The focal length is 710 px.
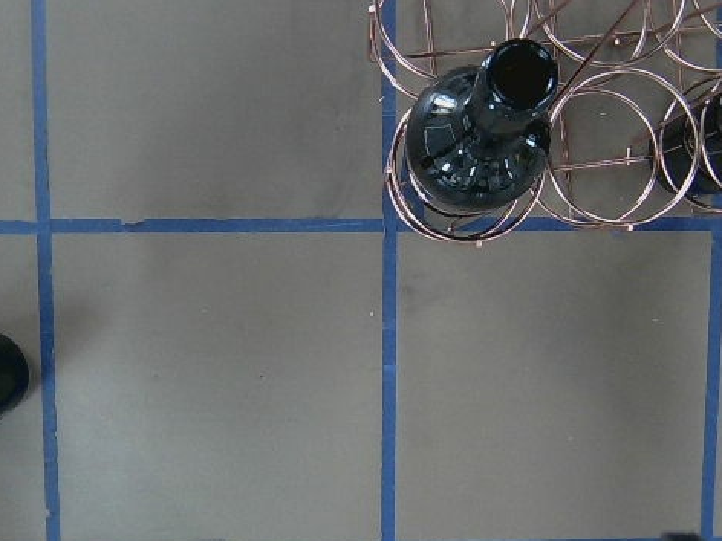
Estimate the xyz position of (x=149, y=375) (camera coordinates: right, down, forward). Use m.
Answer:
(-0.152, 0.076, 0.515)

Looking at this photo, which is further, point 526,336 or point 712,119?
point 526,336

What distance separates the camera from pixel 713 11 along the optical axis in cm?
49.5

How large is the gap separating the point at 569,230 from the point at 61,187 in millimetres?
361

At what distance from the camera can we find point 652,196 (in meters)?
0.501

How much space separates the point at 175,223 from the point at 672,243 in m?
0.357

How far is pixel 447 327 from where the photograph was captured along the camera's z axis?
50.9cm

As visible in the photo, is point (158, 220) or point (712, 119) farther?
point (158, 220)

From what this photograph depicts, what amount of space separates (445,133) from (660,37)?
0.846 ft

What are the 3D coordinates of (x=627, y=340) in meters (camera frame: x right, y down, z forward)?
(0.195, 0.051, 0.508)

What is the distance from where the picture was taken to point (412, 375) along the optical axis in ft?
1.679

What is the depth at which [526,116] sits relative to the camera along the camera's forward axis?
0.252 m

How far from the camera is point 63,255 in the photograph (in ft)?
1.673

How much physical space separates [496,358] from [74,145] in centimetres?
33.5

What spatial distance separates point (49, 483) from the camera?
52.0cm

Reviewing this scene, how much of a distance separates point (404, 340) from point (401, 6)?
0.235m

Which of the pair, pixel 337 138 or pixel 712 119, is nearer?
pixel 712 119

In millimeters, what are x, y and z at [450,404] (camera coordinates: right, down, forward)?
(65, 98, 513)

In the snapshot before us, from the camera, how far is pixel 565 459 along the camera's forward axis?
0.514m

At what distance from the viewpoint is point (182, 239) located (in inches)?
20.01

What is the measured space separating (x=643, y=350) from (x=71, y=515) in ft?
1.429
